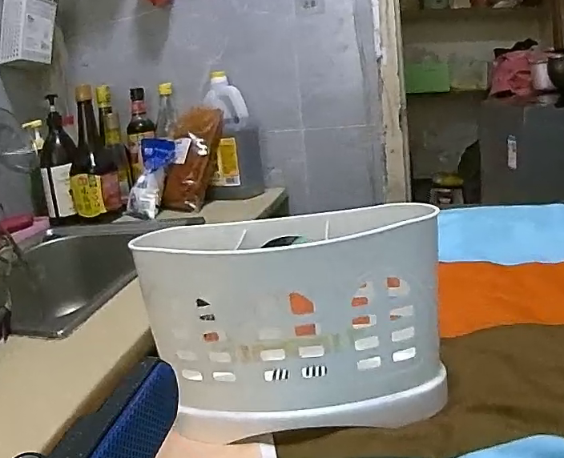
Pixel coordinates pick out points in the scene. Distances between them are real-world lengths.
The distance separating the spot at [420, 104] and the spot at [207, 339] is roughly 2.03 m.
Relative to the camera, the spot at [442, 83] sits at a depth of 2.00 m.
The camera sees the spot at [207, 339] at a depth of 0.28 m.
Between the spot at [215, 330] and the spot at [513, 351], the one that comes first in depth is the spot at [215, 330].
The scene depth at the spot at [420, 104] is 2.10 m.
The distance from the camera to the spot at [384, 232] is 0.26 m.
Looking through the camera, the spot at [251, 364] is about 0.28 m away.
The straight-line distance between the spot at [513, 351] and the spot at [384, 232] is 0.16 m.
